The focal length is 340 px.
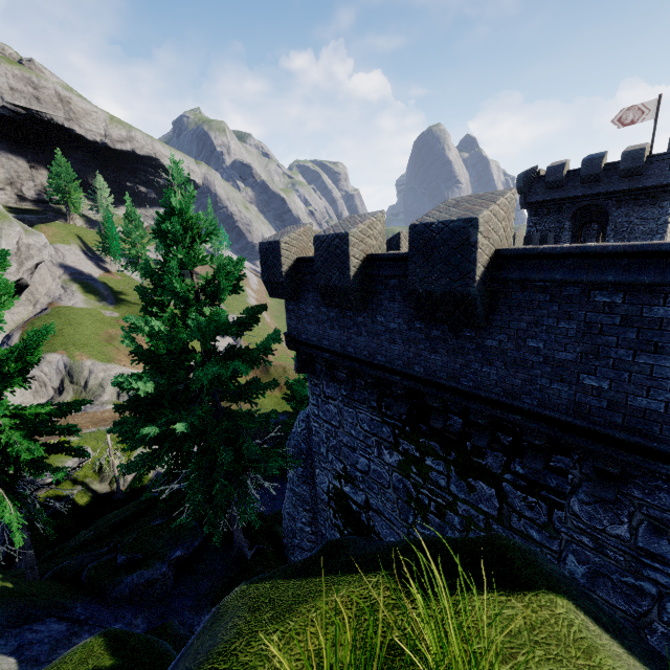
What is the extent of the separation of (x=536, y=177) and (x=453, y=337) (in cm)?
3169

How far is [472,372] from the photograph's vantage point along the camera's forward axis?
6.22m

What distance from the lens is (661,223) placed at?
2473 cm

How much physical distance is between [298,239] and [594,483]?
8752 mm

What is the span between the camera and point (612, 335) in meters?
4.50

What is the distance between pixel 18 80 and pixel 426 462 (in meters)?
84.9

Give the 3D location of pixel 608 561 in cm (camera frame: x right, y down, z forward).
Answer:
(448, 371, 548)

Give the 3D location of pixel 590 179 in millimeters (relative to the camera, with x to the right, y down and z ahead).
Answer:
(20451, -12421, 26766)

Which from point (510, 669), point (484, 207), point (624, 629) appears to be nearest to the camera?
point (510, 669)

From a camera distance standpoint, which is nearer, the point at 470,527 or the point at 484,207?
the point at 484,207

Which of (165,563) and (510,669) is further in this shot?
(165,563)

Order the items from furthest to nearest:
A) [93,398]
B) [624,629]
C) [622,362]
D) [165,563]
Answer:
[93,398]
[165,563]
[622,362]
[624,629]

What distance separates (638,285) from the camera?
4164mm

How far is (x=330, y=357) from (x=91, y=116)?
84629mm

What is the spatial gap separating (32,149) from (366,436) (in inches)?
3354

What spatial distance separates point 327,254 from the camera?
8.08m

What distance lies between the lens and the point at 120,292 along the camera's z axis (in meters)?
55.8

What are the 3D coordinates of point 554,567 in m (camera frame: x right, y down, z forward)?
(2.13, 2.26, 3.25)

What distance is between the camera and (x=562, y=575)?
10.4 ft

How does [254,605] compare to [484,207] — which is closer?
[254,605]

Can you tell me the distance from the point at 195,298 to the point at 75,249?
62.3 m

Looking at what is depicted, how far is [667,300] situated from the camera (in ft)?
13.3

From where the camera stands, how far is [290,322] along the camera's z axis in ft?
36.2
